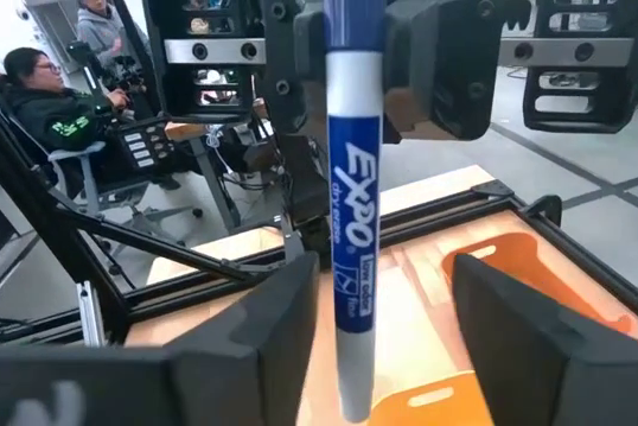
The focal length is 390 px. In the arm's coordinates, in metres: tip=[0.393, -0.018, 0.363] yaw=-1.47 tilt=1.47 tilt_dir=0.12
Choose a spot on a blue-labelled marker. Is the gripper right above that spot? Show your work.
Blue-labelled marker: at (352, 213)
Where the gripper would land: (387, 275)
Gap right in the picture: about -0.005 m
Gap up in the picture: about -0.006 m (measured parallel to the ground, though from here the point appears above the landing spot)
Picture right, in the arm's axes = (cos(yaw), sin(yaw)) = (cos(-1.47), sin(-1.47)) = (0.101, -0.995)
Picture up, in the arm's axes = (-sin(yaw), cos(yaw)) = (0.995, 0.101)
Move = gap right * picture right + gap up * picture up = -0.005 * (0.101, -0.995) + (-0.006) * (0.995, 0.101) = (-0.006, 0.004) m
Goal = tip + move = (0.393, -0.018) + (-0.006, 0.004) = (0.387, -0.014) m
Distance to move = sqrt((-0.006)^2 + 0.004^2) = 0.007 m
Lined up (within 0.02 m)? 0.007 < 0.02, so yes
